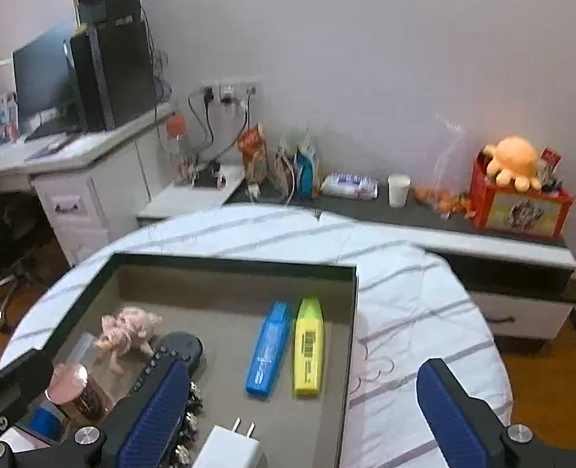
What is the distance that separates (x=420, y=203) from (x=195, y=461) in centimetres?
111.8

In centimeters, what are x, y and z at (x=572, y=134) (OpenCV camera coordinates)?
(100.6, -39.3, 94.6)

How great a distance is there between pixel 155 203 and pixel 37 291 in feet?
3.099

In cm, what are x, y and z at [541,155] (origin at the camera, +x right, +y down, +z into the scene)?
(89.1, -30.5, 101.7)

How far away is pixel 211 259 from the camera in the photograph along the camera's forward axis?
0.367m

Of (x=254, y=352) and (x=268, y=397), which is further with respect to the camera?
(x=254, y=352)

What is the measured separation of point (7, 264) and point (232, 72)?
123.5 cm

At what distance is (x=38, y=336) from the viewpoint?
34.8cm

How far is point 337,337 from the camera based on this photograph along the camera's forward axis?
0.333 m

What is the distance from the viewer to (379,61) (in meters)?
1.055

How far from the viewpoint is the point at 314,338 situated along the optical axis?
31.4 centimetres

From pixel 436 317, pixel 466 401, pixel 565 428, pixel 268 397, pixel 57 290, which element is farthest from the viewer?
pixel 565 428

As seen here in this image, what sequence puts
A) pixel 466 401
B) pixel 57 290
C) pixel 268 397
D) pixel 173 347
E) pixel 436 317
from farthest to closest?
1. pixel 57 290
2. pixel 436 317
3. pixel 173 347
4. pixel 268 397
5. pixel 466 401

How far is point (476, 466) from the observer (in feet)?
0.203

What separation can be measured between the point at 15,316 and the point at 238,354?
1.676 m

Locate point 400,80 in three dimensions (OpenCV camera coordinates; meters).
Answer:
(0.362, -0.516, 1.065)

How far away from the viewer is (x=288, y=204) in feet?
3.918

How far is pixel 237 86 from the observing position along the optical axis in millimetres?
1227

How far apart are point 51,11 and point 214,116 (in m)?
1.053

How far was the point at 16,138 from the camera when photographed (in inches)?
56.32

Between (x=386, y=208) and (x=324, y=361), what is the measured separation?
0.901 m

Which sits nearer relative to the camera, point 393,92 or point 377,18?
point 377,18

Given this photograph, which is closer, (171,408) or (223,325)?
(171,408)
